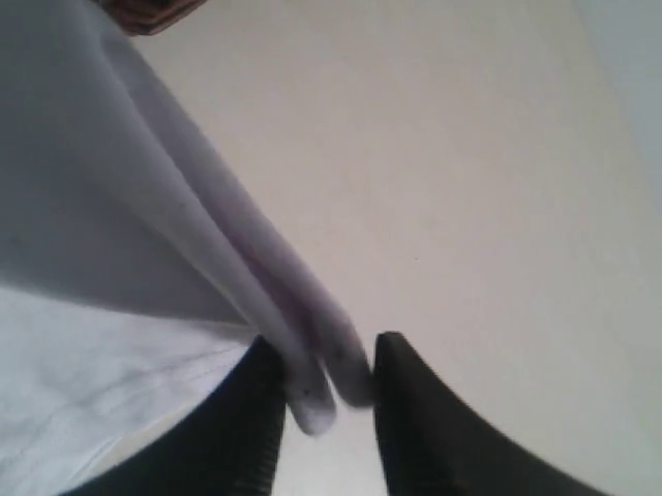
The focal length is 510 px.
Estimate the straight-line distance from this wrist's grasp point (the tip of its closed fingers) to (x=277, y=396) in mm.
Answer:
22

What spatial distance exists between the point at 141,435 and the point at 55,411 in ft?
0.103

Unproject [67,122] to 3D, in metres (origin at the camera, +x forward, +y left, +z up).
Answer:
(0.156, 0.079, 0.032)

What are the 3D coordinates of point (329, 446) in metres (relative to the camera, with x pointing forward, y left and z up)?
(0.259, 0.000, -0.111)

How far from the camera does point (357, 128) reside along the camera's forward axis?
241 mm

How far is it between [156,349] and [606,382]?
377 mm

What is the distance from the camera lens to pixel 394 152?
0.838 feet

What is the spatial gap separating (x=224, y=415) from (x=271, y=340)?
0.030 m

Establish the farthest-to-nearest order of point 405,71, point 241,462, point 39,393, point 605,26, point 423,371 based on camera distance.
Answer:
point 605,26
point 405,71
point 39,393
point 423,371
point 241,462

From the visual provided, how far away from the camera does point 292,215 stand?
0.228 metres

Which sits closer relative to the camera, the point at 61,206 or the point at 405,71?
the point at 61,206

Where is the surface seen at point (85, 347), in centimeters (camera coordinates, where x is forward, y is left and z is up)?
(16.1, 7.7, -3.8)

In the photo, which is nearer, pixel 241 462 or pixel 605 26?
pixel 241 462

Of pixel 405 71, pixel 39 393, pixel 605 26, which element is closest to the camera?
pixel 39 393

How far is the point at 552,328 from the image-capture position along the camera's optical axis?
0.357m

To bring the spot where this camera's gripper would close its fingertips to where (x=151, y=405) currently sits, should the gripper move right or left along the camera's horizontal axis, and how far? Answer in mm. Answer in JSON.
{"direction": "left", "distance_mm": 63}

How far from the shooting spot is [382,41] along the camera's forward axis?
24.5 cm

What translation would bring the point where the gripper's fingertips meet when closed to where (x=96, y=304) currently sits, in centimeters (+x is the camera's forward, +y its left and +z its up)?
(4.1, 7.5, 1.0)

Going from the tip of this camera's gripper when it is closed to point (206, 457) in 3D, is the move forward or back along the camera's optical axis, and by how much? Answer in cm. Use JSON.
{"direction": "back", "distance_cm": 5.1}

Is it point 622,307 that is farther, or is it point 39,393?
point 622,307

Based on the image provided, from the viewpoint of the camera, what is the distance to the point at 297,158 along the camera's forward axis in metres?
0.224

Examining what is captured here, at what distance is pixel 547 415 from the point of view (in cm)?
36.8

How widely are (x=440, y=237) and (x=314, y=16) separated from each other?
5.18 inches

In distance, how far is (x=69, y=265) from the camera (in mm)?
156

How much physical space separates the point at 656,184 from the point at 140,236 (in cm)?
41.9

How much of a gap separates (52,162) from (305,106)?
0.346ft

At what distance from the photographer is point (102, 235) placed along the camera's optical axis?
0.159 metres
